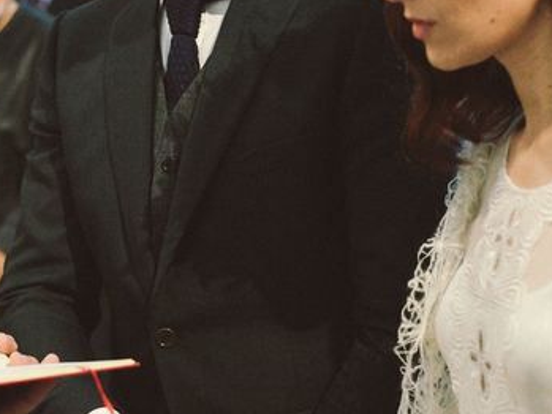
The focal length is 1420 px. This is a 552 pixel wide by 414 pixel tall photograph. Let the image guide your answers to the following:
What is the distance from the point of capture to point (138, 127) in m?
2.29

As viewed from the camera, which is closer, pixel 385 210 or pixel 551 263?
pixel 551 263

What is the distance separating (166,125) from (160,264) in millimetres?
226

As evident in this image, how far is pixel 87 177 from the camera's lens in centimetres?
232

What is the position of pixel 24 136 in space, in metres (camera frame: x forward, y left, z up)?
(3.83, 0.68, 0.19)

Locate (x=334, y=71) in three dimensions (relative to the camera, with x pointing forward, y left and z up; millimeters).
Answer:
(2203, -90, 209)

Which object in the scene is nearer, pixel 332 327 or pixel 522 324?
pixel 522 324

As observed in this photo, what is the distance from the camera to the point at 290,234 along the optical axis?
7.22 ft

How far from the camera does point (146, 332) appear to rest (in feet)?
7.47

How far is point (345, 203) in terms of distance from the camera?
221 centimetres

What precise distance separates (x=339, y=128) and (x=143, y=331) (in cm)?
45

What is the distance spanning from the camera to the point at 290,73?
222cm

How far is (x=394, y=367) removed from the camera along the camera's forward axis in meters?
2.13

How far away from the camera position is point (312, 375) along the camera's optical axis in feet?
7.25

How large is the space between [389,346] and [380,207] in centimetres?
21

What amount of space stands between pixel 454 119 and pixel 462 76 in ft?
0.21

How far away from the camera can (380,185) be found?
2145 millimetres

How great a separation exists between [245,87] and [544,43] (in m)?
0.56

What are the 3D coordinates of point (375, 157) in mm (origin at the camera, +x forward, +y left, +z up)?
(2151, -150, 75)

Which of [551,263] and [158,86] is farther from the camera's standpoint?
[158,86]

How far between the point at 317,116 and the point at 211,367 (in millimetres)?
428
